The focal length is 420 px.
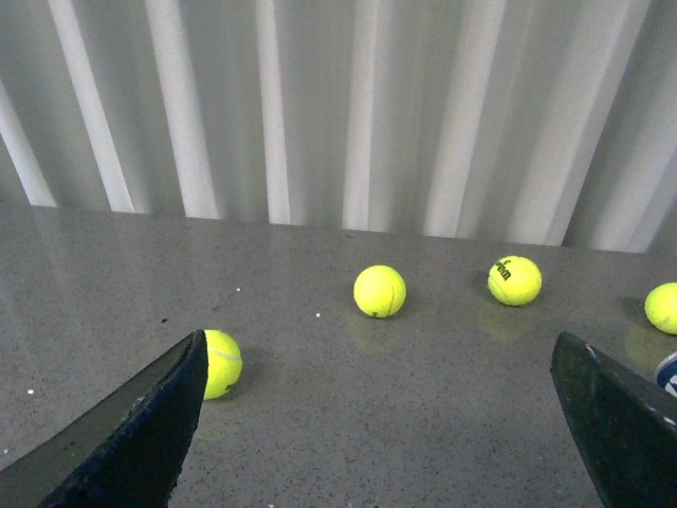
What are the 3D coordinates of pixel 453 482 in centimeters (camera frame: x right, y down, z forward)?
(10.0, 19.3, 36.6)

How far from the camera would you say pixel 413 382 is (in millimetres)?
460

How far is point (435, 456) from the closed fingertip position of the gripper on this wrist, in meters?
0.34

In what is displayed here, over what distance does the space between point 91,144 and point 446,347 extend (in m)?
0.67

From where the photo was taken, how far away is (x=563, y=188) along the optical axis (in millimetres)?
680

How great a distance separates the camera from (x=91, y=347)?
18.90 inches

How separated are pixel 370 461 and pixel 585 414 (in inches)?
12.87

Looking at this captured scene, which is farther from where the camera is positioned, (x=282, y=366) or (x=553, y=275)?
(x=553, y=275)

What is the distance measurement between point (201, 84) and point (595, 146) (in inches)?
24.57

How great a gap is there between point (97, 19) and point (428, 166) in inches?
21.82

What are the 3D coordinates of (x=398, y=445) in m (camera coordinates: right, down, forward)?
(0.056, 0.173, 0.394)

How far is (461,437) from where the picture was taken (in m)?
0.40

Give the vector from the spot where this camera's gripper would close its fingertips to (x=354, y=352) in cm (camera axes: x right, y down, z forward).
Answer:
(1.1, 8.7, 39.4)

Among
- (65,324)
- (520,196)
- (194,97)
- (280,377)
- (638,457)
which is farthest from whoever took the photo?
(520,196)

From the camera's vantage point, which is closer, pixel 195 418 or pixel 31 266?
pixel 195 418

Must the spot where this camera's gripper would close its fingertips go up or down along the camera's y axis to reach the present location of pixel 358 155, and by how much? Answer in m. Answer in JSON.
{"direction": "up", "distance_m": 0.193}

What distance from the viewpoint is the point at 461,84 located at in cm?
62.3

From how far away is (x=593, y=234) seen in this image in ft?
2.46

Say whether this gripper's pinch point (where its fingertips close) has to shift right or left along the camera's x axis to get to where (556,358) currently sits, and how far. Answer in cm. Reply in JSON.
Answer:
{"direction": "right", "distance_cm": 4.3}

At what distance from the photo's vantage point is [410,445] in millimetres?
395

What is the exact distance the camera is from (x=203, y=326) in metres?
0.52

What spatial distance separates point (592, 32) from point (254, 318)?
598 mm

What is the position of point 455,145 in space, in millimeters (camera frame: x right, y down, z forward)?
(185, -182, 666)

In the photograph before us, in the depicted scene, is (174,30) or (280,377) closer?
(280,377)

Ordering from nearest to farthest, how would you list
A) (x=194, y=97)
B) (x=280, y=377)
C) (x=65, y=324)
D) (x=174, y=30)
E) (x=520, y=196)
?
(x=280, y=377) → (x=65, y=324) → (x=174, y=30) → (x=194, y=97) → (x=520, y=196)

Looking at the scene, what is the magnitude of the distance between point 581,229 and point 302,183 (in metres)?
0.51

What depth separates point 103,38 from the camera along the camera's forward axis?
636 mm
